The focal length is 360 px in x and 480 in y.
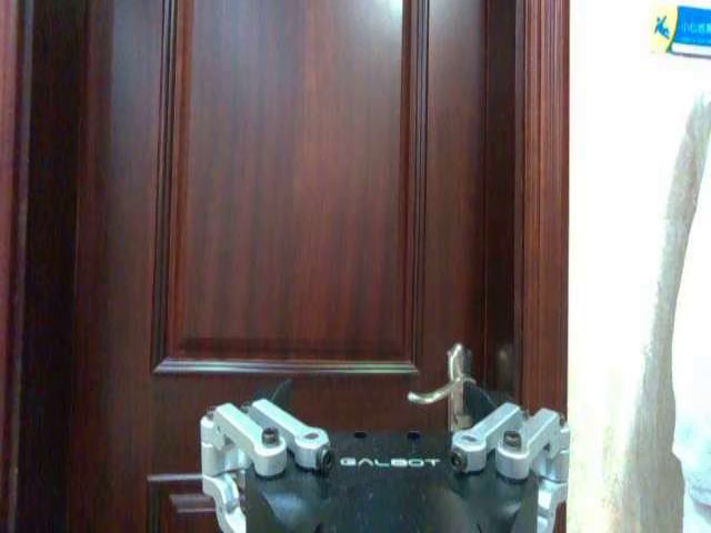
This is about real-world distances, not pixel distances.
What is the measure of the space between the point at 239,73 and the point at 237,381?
1.225 ft

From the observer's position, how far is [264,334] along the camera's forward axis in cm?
57.5

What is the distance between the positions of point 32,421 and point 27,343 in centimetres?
7.9

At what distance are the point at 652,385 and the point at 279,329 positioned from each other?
0.575 meters

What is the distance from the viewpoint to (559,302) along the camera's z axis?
0.506 metres

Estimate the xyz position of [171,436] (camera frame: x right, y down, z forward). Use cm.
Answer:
(-29.2, 19.3, 55.4)

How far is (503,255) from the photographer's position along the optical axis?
1.822ft

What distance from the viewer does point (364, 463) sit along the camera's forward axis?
0.395 ft

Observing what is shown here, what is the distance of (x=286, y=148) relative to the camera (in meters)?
0.590

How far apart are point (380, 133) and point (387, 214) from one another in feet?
0.340

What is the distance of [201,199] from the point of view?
57.3 cm

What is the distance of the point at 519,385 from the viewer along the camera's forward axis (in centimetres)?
50.8

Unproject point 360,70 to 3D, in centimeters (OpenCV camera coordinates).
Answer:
(0.0, -25.4, 60.8)

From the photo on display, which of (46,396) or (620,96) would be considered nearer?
(46,396)

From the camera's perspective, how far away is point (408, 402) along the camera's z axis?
590 mm

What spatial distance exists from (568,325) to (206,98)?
1.997ft

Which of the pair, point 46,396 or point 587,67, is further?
point 587,67

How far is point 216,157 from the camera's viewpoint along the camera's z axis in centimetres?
57.8

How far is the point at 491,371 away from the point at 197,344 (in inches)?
18.38

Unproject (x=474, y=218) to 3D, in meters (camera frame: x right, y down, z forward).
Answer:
(0.195, -0.067, 0.616)

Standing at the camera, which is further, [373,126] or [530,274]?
[373,126]
